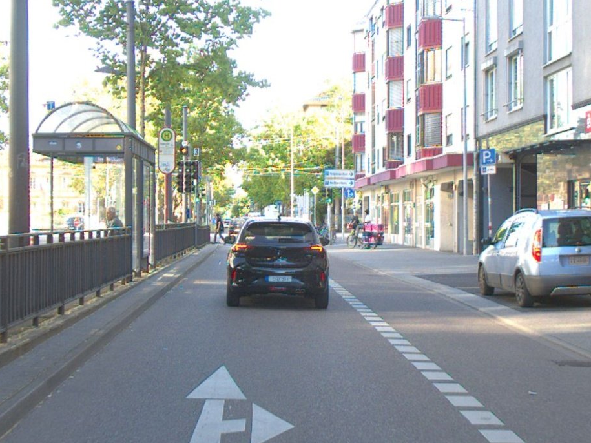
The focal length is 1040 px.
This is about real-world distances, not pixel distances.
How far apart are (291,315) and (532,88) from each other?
19.4m

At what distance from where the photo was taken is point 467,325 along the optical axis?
1461 centimetres

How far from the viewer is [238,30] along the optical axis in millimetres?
26909

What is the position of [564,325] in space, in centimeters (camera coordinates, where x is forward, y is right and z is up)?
(1457, 376, -137)

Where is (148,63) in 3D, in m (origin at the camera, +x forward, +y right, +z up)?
(26.91, -3.78, 3.89)

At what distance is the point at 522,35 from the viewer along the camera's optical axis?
33.6 metres

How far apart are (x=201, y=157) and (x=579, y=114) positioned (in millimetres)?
28131

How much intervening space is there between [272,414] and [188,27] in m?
19.0

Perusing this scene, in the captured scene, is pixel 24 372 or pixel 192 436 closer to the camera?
pixel 192 436

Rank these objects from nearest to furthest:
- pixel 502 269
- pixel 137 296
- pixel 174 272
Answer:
pixel 137 296, pixel 502 269, pixel 174 272

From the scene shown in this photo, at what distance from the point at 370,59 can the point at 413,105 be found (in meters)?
17.8

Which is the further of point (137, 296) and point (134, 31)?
point (134, 31)

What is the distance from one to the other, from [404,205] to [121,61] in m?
31.9

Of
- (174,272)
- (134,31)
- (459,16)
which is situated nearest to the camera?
(174,272)

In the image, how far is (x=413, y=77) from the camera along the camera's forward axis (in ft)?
179

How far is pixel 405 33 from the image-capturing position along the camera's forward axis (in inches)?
2238

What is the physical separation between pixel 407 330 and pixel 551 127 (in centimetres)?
1885

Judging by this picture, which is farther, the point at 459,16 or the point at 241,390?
the point at 459,16

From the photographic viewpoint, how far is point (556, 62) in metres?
30.1

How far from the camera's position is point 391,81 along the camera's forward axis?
190ft

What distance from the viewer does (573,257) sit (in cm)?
1716

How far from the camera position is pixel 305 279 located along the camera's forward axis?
16518 millimetres

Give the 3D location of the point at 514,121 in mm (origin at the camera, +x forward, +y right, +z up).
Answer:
(34777, 7300, 3179)
